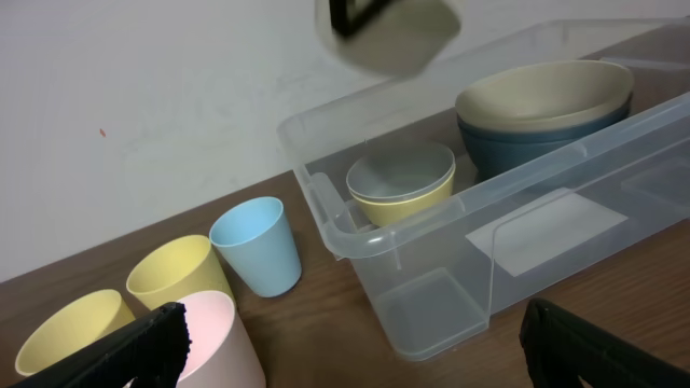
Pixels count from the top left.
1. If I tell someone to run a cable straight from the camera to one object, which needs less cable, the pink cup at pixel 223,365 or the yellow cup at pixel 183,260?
The pink cup.
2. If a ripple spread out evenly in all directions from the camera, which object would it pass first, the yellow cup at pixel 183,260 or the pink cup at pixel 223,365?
The pink cup.
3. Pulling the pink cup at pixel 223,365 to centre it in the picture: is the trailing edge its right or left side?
Left.
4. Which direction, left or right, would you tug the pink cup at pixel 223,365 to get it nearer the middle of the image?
Right.
